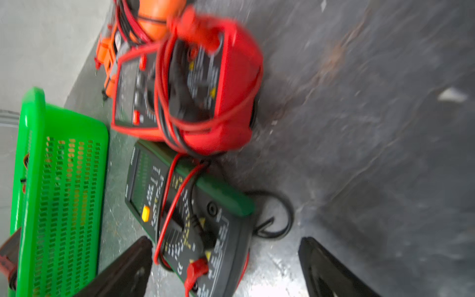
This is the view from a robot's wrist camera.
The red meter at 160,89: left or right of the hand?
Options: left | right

left

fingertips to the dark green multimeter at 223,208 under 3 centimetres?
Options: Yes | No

Yes

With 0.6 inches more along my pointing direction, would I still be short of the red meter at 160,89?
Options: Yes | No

Yes

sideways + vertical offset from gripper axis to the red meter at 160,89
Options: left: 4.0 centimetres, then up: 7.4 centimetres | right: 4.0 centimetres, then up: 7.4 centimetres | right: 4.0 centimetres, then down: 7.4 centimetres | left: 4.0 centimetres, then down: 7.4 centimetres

left: 4.0 centimetres, then up: 7.4 centimetres

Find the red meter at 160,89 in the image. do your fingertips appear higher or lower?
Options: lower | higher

lower

